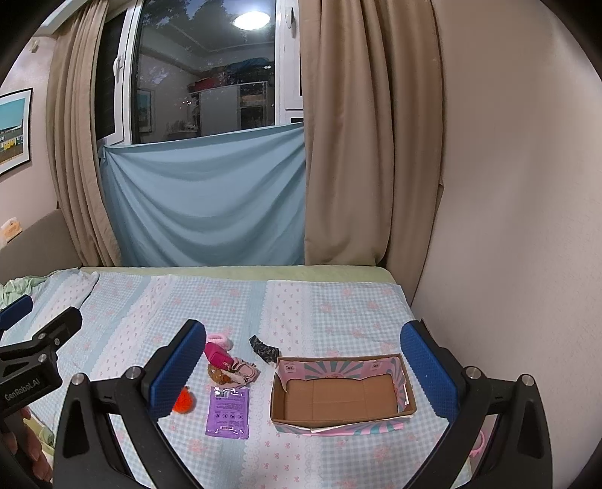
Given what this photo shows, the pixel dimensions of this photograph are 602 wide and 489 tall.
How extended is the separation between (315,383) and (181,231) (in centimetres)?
100.3

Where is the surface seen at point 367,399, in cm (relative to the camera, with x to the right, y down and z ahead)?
(16.7, 36.6, 48.2)

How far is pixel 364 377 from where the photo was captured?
1.756 feet

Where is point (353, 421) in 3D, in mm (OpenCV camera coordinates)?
(105, 337, 369)

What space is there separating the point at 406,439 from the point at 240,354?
511 millimetres

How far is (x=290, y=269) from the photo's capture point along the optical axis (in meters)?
1.004

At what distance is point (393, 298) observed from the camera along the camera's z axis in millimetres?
821

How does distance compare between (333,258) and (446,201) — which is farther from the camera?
(333,258)

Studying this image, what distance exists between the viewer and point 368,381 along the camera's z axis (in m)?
0.529

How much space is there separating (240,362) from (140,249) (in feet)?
3.470

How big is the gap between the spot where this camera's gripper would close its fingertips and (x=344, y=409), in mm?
490

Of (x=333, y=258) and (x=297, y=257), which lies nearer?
(x=333, y=258)

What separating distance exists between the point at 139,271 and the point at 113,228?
16.78 inches

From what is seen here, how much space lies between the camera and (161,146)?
92.3 cm

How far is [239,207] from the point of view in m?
1.096

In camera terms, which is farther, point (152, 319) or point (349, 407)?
point (152, 319)

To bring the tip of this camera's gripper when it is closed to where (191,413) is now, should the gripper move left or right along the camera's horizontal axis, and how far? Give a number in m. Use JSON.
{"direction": "left", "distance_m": 0.280}

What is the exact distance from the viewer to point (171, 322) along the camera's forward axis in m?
0.713

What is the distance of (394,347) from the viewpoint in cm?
62.8

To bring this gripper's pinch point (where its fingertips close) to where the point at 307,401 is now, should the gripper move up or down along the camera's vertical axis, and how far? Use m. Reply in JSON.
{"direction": "down", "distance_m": 0.328}

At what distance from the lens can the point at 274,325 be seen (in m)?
0.724

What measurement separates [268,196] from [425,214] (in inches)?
27.98

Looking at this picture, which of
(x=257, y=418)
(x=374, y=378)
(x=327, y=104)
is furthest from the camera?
(x=327, y=104)

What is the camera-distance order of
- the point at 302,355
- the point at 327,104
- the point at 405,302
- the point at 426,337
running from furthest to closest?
the point at 405,302 > the point at 327,104 > the point at 302,355 > the point at 426,337

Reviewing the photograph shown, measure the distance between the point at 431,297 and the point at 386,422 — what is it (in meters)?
0.641

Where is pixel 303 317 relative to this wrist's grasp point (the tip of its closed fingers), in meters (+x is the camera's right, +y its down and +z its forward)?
(0.008, 0.177, 0.625)

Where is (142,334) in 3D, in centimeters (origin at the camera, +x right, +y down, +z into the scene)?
(-55.8, 28.6, 64.7)
